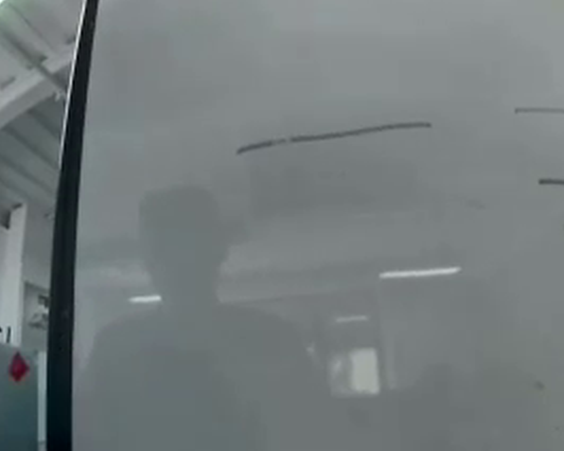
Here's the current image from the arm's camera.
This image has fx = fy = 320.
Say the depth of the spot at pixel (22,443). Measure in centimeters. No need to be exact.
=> 125cm.
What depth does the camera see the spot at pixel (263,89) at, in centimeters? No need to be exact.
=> 25cm.
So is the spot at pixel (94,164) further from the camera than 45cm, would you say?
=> No.
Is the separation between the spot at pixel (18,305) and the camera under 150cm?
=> No.
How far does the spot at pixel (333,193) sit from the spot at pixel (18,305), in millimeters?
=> 2865mm.
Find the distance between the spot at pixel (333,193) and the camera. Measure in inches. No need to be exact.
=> 8in.
